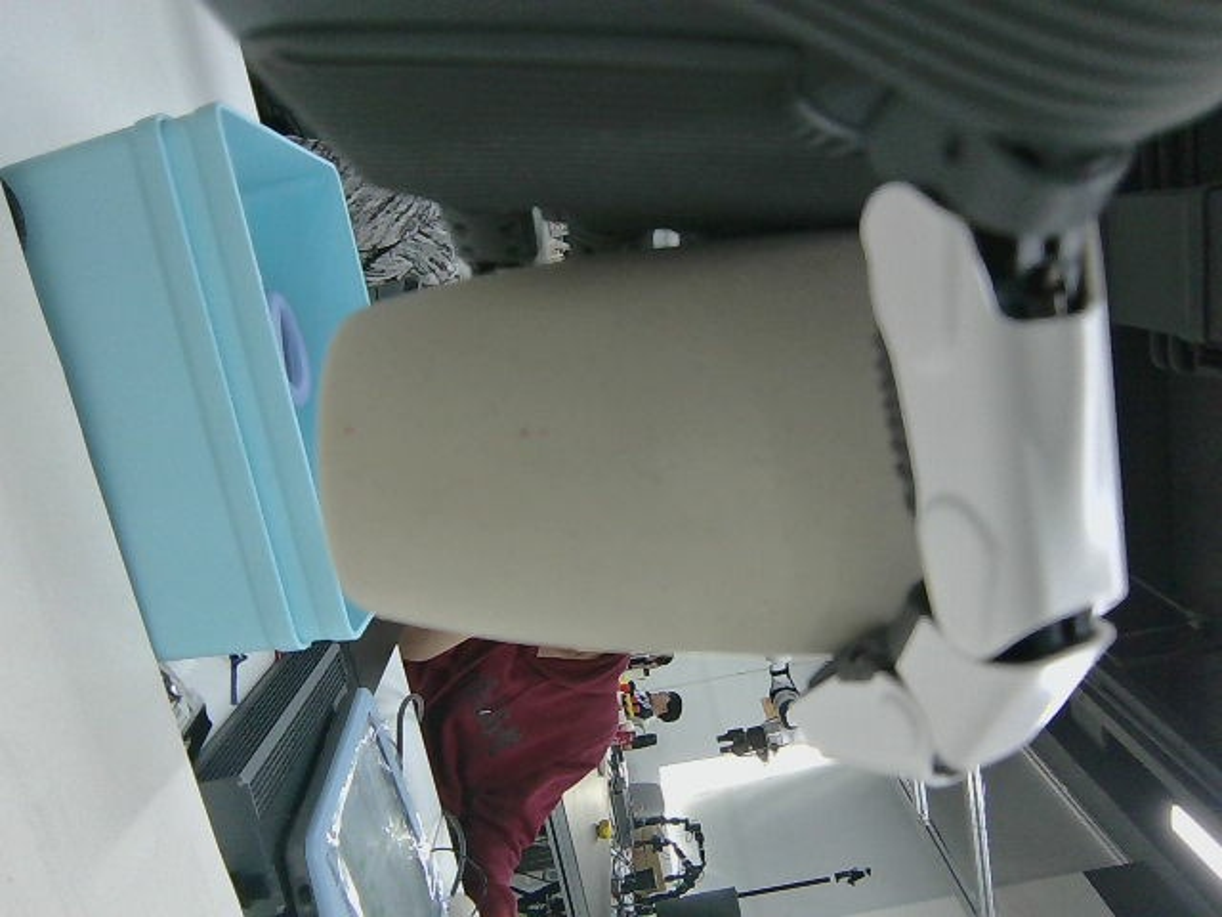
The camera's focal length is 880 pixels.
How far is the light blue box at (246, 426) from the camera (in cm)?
50.3
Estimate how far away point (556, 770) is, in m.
1.663
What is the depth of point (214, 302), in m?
0.507
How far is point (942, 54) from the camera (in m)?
0.063
